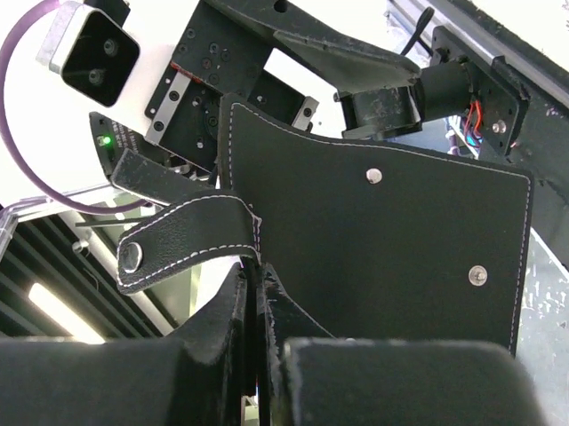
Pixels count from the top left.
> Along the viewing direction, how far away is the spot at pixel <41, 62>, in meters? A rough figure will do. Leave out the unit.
0.19
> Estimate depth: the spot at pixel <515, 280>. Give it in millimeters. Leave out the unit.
182
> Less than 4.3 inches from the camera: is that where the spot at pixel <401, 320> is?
No.
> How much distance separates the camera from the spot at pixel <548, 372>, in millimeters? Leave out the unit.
448
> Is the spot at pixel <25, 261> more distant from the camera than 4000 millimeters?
No.
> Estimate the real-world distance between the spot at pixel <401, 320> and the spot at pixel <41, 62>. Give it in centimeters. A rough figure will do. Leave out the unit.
22
